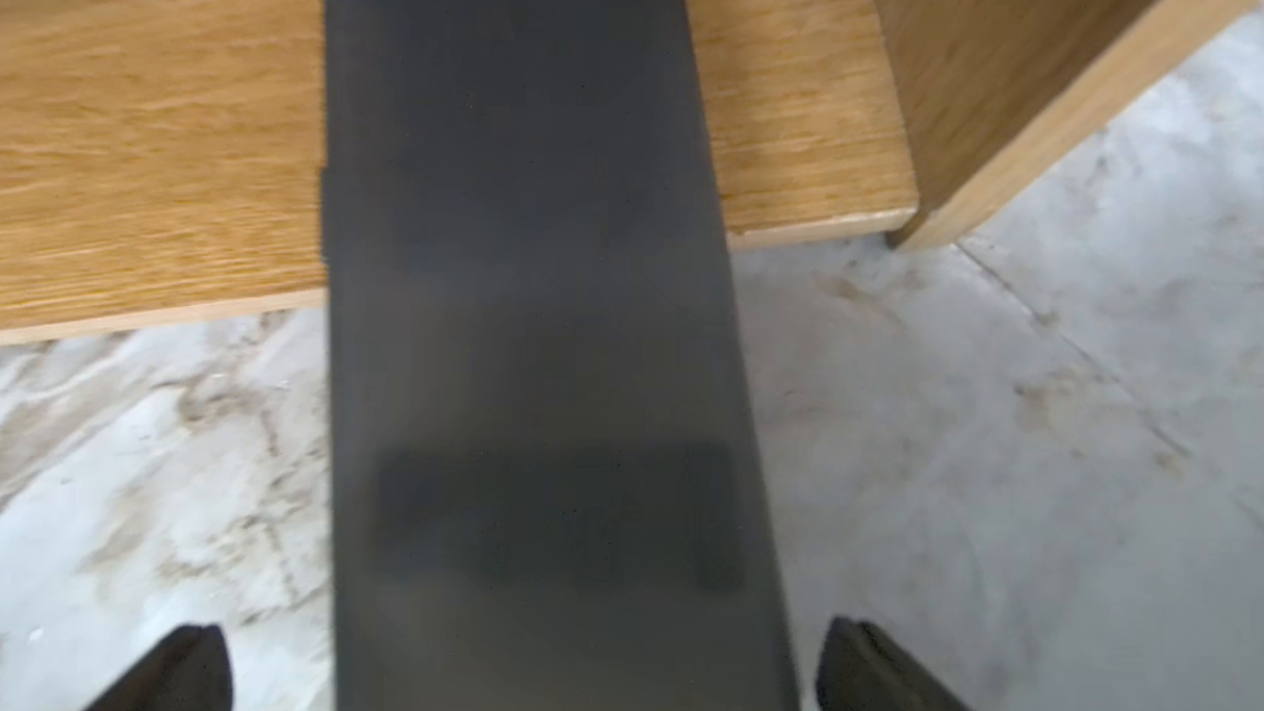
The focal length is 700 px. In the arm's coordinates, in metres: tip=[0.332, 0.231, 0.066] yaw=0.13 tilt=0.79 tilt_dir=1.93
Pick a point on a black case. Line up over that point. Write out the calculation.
Black case: at (567, 704)
Where the gripper would land: (546, 648)
Offset right in the image: about 0.003 m
Offset up in the image: about -0.007 m
Image right, in the arm's axes = (cos(yaw), sin(yaw)) = (cos(0.13), sin(0.13)) = (0.992, 0.130)
Image up, in the arm's axes = (-sin(yaw), cos(yaw)) = (-0.130, 0.992)
Move = offset right * image right + offset up * image up = 0.003 * (0.992, 0.130) + (-0.007) * (-0.130, 0.992) = (0.004, -0.007) m
Target = tip + move = (0.332, 0.231) + (0.004, -0.007) = (0.336, 0.224) m
Length of the move = sqrt(0.004^2 + (-0.007)^2) = 0.008 m
Lined up already (within 0.02 m)? 0.008 < 0.02, so yes
